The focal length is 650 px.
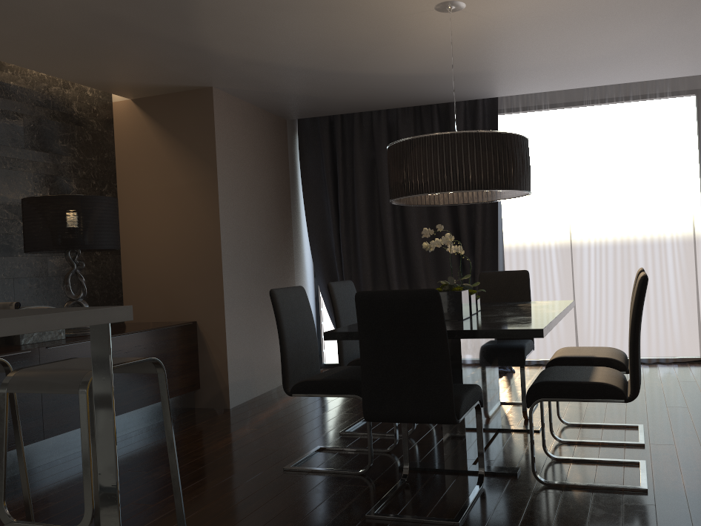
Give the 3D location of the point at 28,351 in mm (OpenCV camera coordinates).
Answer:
(-1811, 499, 3895)

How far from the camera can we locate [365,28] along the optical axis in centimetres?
397

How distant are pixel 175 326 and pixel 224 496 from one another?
2095 millimetres

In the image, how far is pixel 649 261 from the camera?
5.78m

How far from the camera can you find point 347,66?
4.74 meters

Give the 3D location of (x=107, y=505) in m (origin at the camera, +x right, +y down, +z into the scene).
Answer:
(-0.67, 0.67, 1.88)

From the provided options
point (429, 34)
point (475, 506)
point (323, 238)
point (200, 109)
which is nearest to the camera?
point (475, 506)

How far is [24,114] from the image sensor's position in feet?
15.8

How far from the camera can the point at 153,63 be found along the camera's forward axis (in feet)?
15.0

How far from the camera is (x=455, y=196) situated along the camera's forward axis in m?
3.56

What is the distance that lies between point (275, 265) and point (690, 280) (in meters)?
3.79

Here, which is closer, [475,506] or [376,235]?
[475,506]

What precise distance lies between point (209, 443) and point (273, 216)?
7.97 feet

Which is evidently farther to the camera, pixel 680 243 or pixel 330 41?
pixel 680 243

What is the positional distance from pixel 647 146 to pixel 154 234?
4416mm

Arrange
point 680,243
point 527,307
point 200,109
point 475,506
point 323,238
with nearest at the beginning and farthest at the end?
point 475,506 → point 527,307 → point 200,109 → point 680,243 → point 323,238

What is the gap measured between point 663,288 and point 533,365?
1.40m

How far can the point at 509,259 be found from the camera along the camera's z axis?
6.18 metres

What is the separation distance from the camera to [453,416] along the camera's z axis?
8.62 ft

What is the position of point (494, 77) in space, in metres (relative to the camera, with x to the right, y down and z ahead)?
(1.15, -1.48, 5.12)

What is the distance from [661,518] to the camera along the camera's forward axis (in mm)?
2499

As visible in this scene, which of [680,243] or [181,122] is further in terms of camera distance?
[680,243]

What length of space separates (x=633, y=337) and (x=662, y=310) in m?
3.36
